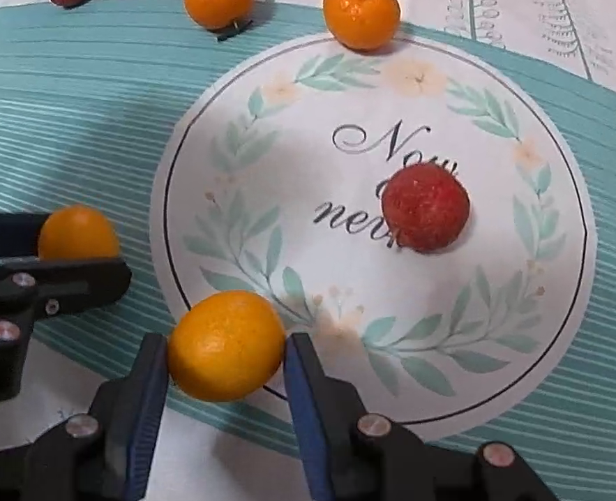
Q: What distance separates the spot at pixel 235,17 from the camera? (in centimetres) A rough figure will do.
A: 21
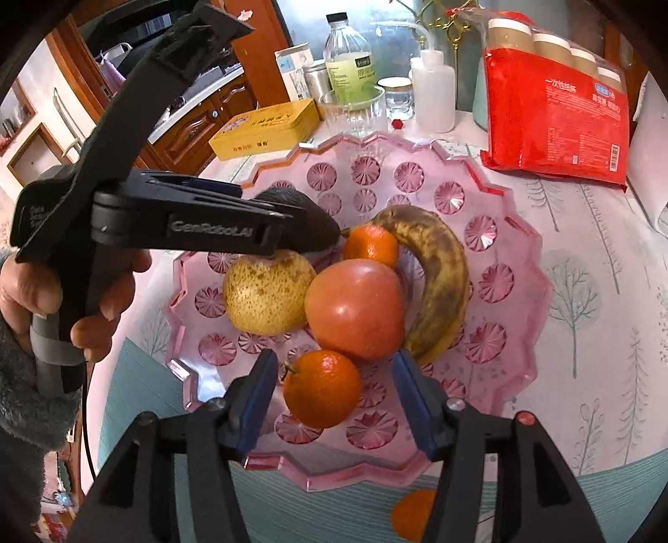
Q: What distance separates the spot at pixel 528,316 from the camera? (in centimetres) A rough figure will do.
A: 11
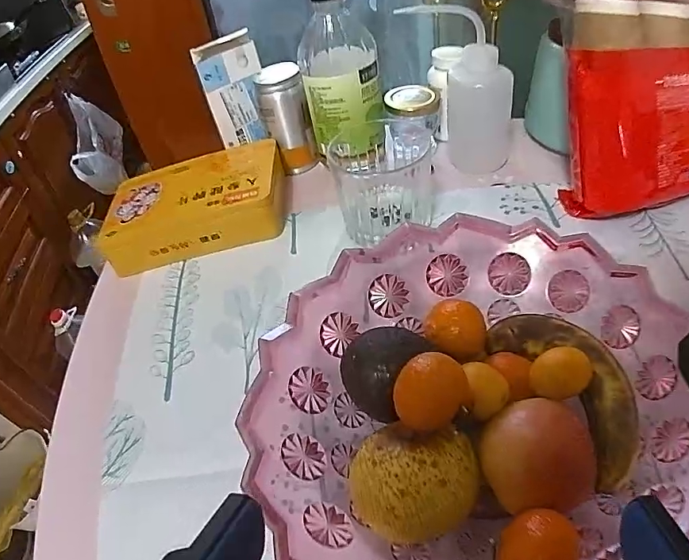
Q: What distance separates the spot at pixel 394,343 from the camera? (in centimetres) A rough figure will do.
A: 28
